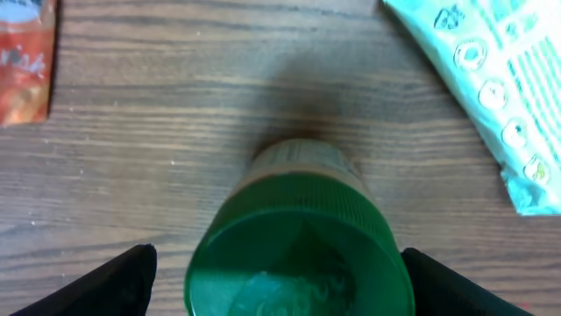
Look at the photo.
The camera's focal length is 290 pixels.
From this vantage point, how far off is the orange packet located at x=25, y=61?
A: 13.9 centimetres
B: 9.8 centimetres
C: 6.8 centimetres
D: 4.8 centimetres
A
The green cap located at x=298, y=254 is how far from the camera?
A: 7.2 centimetres
B: 18.0 centimetres
C: 11.4 centimetres
A
Assess if point x=28, y=280 is at a larger distance from the camera than the pale teal packet located at x=491, y=88.
A: Yes
B: No
A
Work out how far the pale teal packet located at x=491, y=88 is from the green cap located at x=298, y=254.
A: 22.6 centimetres
B: 15.4 centimetres
C: 10.5 centimetres
D: 7.2 centimetres
C
I need to know: is point x=472, y=108 nearer the camera than point x=301, y=69 is?
A: Yes
B: No
A
What's the range from the camera to point x=399, y=215?
A: 10.2 centimetres
B: 15.7 centimetres
C: 37.0 centimetres
D: 24.1 centimetres
B
dist point x=472, y=108 to the orange packet located at x=25, y=61?
A: 9.8 centimetres
B: 21.0 centimetres
B
Quick one: depth of point x=45, y=96?
A: 15.6 centimetres
B: 8.3 centimetres
A
